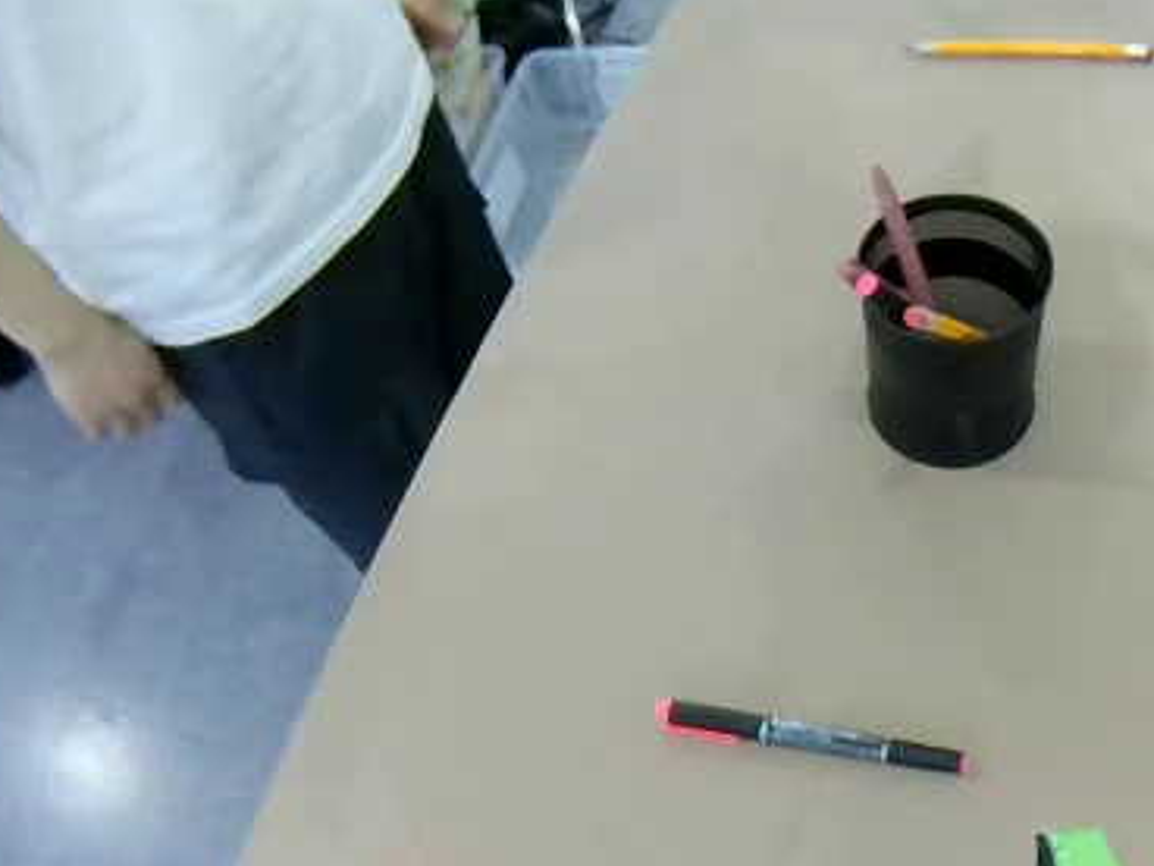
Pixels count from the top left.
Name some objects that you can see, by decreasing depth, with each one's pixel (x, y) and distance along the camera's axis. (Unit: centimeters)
- clear plastic bin: [553, 105], 196.1 cm
- black marker pen: [691, 720], 48.9 cm
- black pen holder: [936, 400], 48.6 cm

